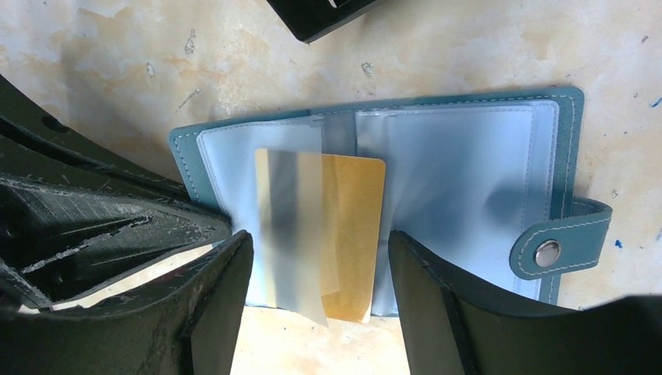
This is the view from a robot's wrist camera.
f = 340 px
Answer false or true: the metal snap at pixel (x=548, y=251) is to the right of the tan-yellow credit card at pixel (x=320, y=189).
true

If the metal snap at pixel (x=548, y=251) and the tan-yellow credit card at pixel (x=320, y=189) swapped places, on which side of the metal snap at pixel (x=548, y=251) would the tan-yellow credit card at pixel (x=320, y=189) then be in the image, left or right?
right

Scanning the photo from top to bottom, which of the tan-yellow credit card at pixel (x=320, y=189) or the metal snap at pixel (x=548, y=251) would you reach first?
the tan-yellow credit card

